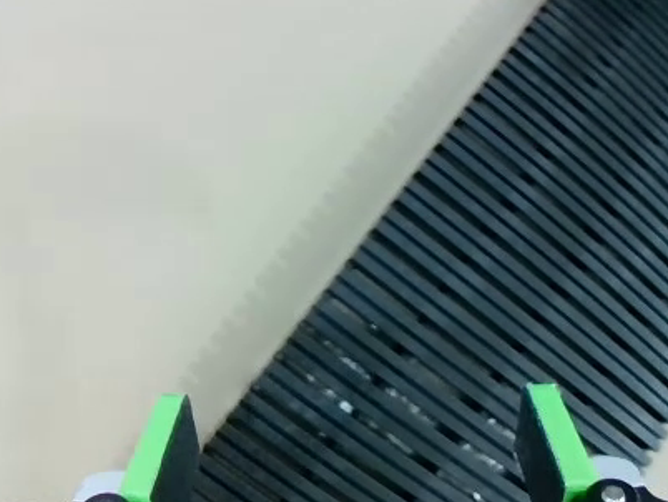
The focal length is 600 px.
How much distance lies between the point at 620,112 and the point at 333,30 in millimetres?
144

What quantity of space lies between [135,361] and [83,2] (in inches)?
6.84

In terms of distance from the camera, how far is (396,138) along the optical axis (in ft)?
0.882

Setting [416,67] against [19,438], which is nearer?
[19,438]

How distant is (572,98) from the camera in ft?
0.853

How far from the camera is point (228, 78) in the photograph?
0.264 metres

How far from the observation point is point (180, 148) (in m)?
0.257

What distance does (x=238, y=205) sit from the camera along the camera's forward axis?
0.843 ft

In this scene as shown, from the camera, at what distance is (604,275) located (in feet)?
0.821

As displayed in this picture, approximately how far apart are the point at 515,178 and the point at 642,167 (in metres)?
0.071

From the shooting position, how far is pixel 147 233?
251mm

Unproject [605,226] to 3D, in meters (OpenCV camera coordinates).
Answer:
(0.124, -0.010, 0.256)

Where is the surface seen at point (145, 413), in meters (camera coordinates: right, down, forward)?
(-0.080, 0.069, 0.241)

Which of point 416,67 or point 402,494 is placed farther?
point 416,67

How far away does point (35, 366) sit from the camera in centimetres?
23.8

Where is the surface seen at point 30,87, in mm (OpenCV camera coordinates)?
(-144, -76, 253)

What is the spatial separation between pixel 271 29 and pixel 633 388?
236mm

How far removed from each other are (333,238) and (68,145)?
12.7cm

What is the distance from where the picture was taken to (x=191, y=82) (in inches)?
10.30

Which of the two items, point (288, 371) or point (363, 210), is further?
point (363, 210)

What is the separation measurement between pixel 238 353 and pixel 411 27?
0.173m
